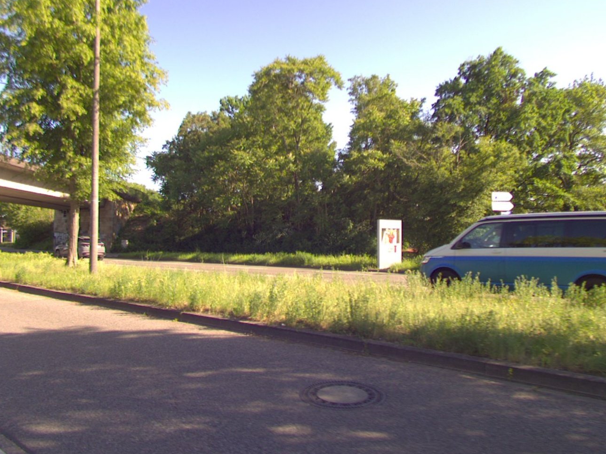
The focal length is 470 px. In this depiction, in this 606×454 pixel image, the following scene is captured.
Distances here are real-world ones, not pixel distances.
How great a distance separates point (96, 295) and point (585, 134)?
148 ft

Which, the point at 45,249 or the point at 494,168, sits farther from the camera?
the point at 45,249

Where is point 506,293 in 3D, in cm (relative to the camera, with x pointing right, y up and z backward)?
(438, -139, -1033)

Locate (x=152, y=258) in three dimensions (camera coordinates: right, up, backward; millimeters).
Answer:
(-12107, -2460, -37144)

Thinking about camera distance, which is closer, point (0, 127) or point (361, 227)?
point (0, 127)

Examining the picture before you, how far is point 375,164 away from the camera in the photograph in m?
29.4

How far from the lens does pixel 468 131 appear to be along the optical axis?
102 ft

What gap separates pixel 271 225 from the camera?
35374 millimetres

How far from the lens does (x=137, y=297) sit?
9.29 meters

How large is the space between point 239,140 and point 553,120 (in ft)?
78.6

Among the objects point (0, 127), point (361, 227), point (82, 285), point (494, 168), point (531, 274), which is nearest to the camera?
point (531, 274)

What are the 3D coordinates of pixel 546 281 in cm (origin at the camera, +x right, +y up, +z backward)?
(498, -108, -988)

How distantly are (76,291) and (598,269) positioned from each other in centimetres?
1130

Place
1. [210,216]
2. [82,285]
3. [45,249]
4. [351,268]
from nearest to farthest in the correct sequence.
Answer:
[82,285], [351,268], [210,216], [45,249]

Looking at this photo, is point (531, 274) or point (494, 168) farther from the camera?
point (494, 168)

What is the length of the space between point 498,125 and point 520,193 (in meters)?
5.02

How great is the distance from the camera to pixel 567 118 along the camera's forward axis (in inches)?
1362

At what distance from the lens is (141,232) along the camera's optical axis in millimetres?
48872

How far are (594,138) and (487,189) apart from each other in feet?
55.1

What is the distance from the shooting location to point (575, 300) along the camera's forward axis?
8.38 meters

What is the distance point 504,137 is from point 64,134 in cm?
2697

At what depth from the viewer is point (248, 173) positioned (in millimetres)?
41452

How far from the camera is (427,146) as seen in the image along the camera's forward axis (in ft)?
121
